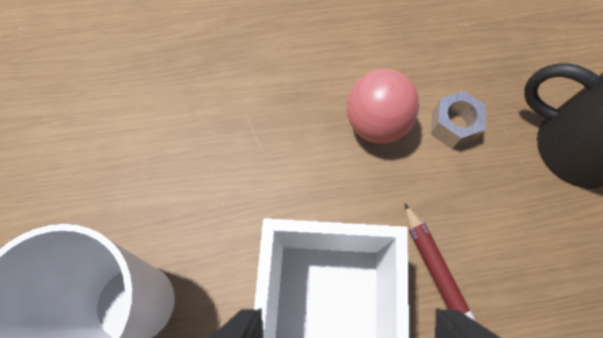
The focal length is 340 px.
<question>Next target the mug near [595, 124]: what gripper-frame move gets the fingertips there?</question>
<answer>0.179 metres right, 0.097 metres up and 0.107 metres forward to get there.</answer>
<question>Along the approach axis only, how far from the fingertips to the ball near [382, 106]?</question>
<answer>About 0.114 metres.</answer>
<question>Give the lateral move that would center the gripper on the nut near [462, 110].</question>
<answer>Something like 0.109 metres right.</answer>
